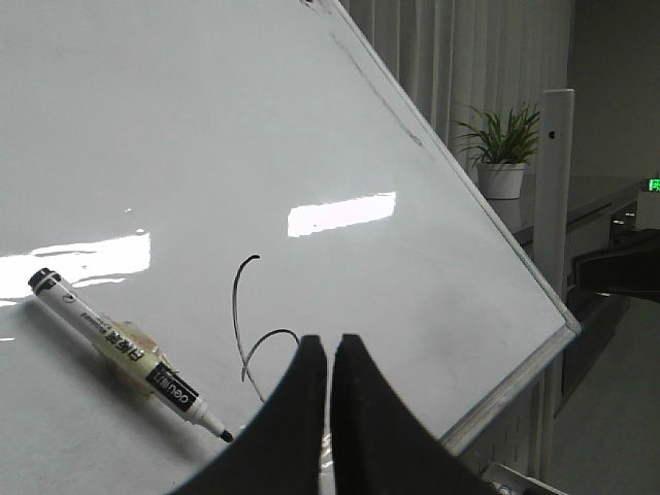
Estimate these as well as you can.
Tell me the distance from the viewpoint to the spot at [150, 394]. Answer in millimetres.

~291 mm.

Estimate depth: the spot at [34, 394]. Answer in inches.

~10 in.

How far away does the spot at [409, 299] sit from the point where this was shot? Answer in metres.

~0.49 m.

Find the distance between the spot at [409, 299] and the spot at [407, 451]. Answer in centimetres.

~42 cm.

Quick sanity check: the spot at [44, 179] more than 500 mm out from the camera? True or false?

False.

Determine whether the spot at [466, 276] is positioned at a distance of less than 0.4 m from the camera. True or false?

False.

